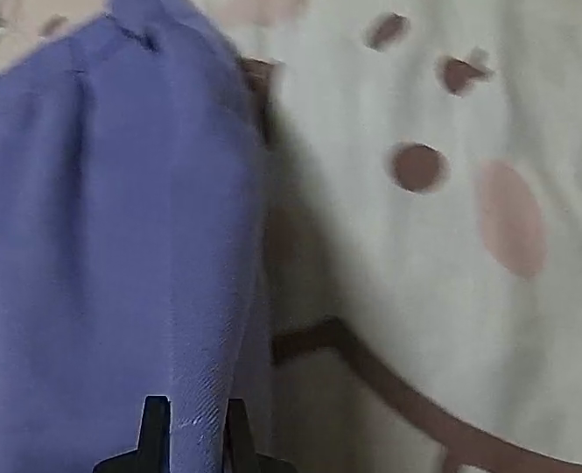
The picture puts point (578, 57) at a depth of 8.7 inches.
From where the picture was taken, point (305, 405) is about 7.8 inches away.
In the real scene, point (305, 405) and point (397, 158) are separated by 4.3 inches, point to point.
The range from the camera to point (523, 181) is 8.1 inches.
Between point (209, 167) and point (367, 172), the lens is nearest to point (209, 167).
